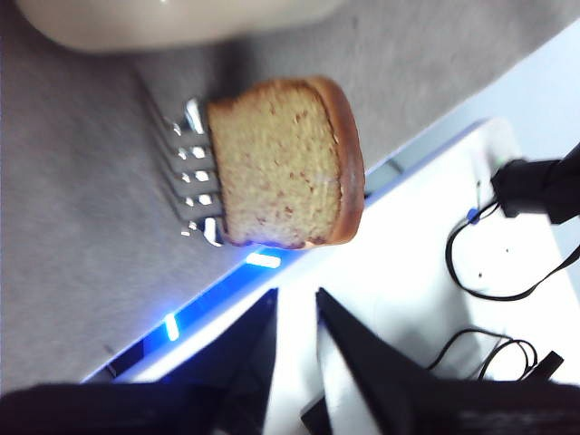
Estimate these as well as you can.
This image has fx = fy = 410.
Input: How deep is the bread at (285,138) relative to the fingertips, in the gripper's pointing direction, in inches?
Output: roughly 5.4 in
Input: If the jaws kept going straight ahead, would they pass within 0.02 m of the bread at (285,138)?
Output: no
